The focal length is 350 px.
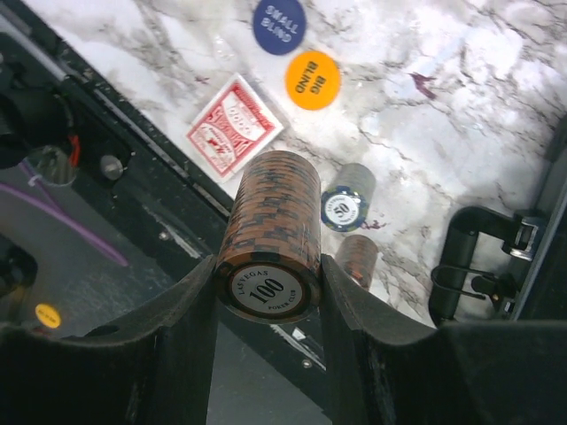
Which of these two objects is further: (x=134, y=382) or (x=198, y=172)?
(x=198, y=172)

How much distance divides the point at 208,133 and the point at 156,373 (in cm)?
29.2

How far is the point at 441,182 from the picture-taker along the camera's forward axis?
1.007 ft

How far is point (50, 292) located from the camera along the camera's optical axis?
1.800ft

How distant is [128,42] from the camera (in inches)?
13.52

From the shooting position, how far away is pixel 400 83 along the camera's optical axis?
28.6 cm

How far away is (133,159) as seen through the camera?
1.316 ft

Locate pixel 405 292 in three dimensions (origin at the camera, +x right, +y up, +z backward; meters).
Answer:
(0.124, -0.081, -0.362)

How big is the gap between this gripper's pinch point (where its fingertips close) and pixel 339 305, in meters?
0.059

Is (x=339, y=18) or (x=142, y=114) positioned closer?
(x=339, y=18)

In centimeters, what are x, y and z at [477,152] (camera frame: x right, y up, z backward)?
(16.0, 5.2, -28.8)

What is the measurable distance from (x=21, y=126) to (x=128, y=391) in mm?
380

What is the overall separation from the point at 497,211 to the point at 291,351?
0.288 meters

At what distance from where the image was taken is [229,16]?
12.00 inches

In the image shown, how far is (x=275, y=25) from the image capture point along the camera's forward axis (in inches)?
11.58

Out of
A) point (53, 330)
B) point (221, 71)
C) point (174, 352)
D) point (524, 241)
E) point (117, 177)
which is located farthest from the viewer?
point (53, 330)

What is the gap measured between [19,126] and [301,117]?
276 mm

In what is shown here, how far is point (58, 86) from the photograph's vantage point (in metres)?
0.383

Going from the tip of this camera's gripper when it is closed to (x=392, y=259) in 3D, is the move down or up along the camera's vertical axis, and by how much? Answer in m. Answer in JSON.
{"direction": "down", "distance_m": 0.026}

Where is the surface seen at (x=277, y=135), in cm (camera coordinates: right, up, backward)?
(-0.8, 7.7, -33.5)

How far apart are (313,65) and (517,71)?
15.7 cm

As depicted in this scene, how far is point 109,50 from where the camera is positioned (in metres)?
0.353

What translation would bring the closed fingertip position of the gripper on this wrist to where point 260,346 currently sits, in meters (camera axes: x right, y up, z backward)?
(-0.027, -0.153, -0.305)

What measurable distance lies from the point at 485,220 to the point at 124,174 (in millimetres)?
382

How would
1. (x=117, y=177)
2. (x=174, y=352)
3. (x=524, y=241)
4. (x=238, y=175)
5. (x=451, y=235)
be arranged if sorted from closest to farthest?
1. (x=174, y=352)
2. (x=524, y=241)
3. (x=451, y=235)
4. (x=238, y=175)
5. (x=117, y=177)

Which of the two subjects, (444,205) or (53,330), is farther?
(53,330)

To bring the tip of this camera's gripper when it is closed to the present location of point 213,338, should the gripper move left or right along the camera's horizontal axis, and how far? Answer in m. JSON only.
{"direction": "left", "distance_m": 0.021}
